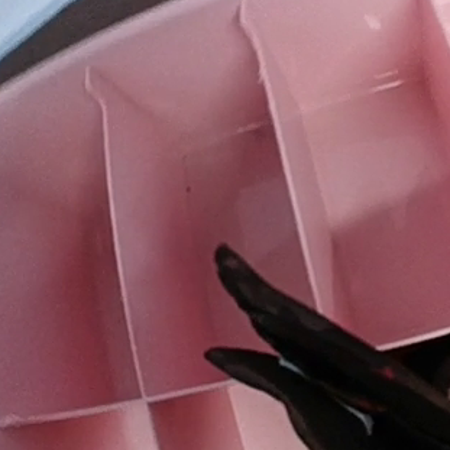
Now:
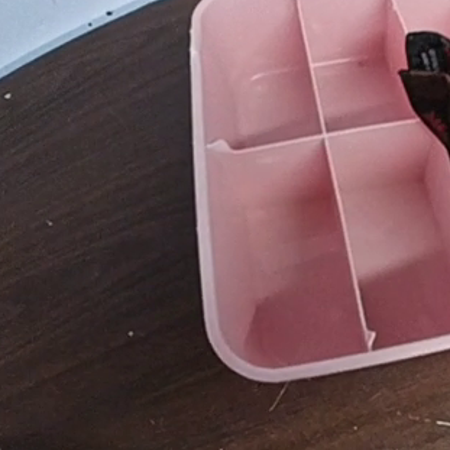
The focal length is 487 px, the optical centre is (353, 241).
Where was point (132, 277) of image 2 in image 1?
out of view
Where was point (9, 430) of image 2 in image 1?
out of view
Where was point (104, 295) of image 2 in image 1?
out of view
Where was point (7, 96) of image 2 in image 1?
out of view
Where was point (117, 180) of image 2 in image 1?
out of view
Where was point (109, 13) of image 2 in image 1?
out of view
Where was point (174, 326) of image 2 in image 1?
out of view
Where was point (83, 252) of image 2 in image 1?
out of view
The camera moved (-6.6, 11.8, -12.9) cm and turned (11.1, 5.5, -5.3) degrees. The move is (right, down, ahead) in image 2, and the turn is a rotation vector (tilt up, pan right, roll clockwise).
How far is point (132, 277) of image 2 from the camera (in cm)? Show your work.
Match in image 1: out of view, so can't triangulate
Estimated depth ≈ 28.8 cm
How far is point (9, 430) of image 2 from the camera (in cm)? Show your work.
Match in image 1: out of view, so can't triangulate
Estimated depth ≈ 24.9 cm
